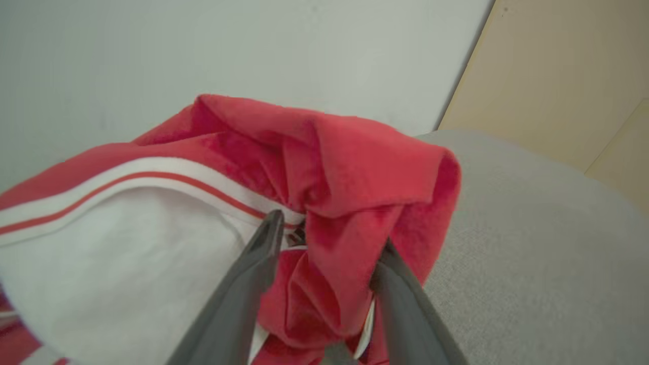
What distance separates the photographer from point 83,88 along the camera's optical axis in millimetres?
307

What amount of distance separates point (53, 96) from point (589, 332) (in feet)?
1.957

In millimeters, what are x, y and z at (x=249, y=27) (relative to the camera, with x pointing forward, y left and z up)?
(395, 122, 288)

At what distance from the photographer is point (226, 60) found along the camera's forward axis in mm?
401

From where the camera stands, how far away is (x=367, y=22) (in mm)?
521

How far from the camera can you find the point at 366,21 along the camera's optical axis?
51.9 centimetres

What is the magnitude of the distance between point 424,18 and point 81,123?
752 millimetres

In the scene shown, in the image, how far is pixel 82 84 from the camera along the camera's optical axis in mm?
305

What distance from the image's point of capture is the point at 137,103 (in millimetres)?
353

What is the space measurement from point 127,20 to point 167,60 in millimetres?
64

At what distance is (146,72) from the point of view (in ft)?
1.120

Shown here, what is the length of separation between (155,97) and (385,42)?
1.680 feet

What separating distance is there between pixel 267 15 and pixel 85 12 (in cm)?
24.8

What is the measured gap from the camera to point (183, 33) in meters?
0.345

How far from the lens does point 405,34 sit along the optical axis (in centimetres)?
60.3

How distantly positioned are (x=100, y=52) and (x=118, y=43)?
0.026 m

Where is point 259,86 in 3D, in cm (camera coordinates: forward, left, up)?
(46.1, 12.2, 22.0)

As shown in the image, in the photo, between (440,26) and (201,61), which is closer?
(201,61)

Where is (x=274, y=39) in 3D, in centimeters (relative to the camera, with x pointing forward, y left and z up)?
(43.0, 8.8, 29.0)
